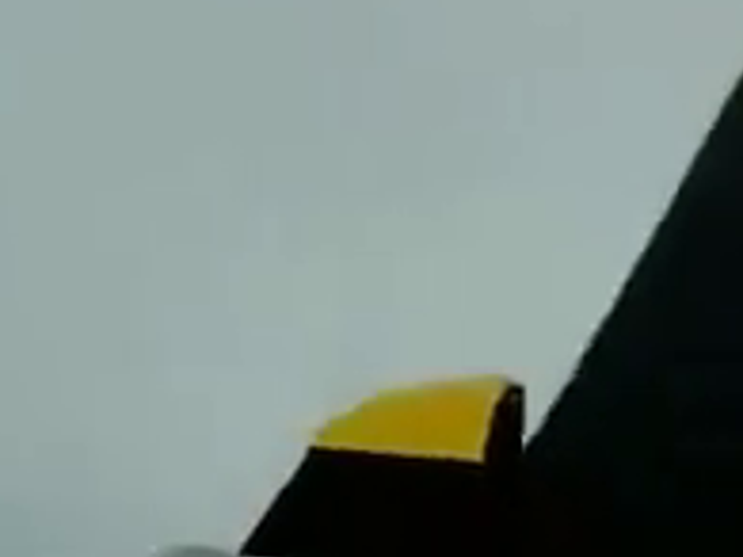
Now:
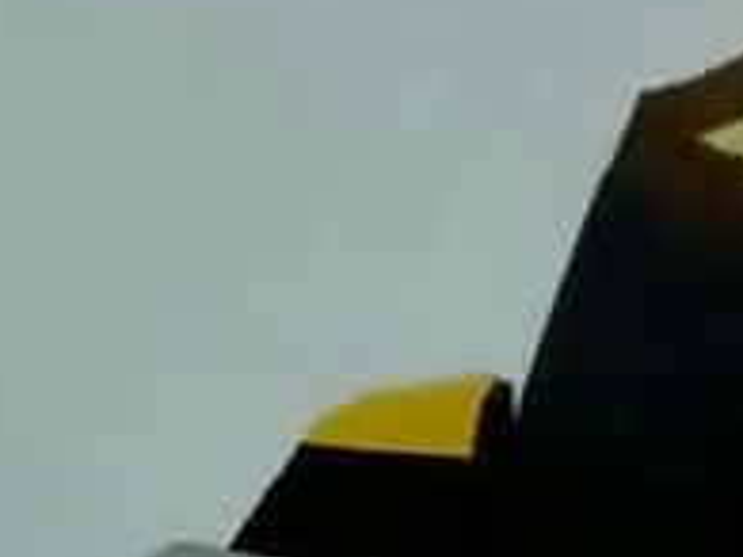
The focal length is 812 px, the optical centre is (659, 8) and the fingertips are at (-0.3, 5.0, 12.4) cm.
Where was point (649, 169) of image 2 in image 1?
out of view
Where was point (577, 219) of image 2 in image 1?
[717, 105]
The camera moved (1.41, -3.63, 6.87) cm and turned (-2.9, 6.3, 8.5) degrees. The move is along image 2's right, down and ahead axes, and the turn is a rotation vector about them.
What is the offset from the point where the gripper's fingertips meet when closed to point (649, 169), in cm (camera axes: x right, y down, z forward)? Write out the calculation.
Match in image 1: out of view, so can't triangulate
Estimated depth: about 19.6 cm
Right of the camera = (x - centre x) * depth / focal length = (649 - 659) * 19.6 / 812 = -0.2 cm
Down from the camera = (y - centre y) * depth / focal length = (169 - 8) * 19.6 / 812 = 3.9 cm
Offset = (right, down, depth) - fingertips = (-0.2, 3.9, 19.6) - (-0.3, 5.0, 12.4) = (0.1, -1.1, 7.2) cm
Between the fingers? no
